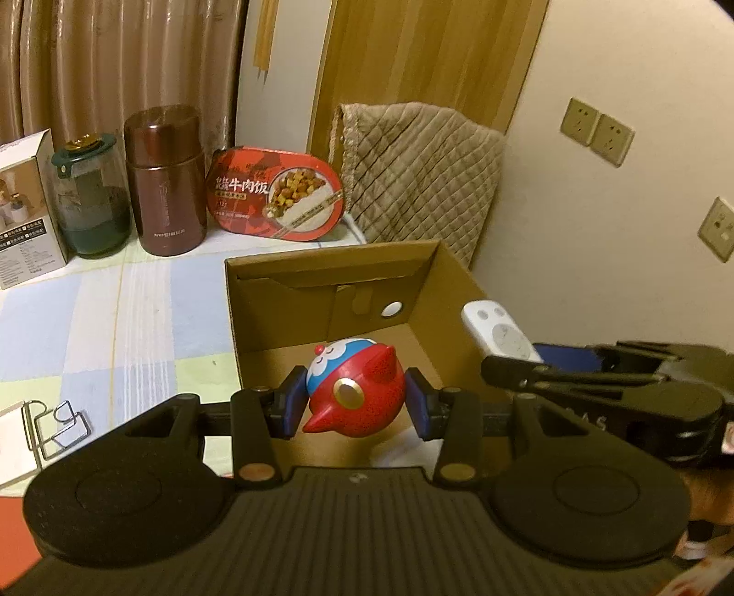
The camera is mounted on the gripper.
what depth is the open cardboard box at (321, 271) at
Roughly is fine.
0.30 meters
Depth to the remote at (498, 335), please. Roughly is fine.
0.21 meters
Next: depth of point (603, 150) minus depth of point (396, 455). Roughly is fine.
0.23 meters
What depth does the camera see the brown flask at (165, 179) at? Roughly is fine.
0.37 meters
What's the z-distance of point (377, 362) from the camera? Roughly is fine.
0.13 meters
How far away from the viewer does point (473, 187) sit? Roughly is fine.
0.70 meters
Work out how far the red meal pack at (280, 200) is from the camera's viewpoint. Roughly is fine.
0.47 meters
Please report the distance between the lens and point (568, 244). Roughly is fine.
0.66 meters
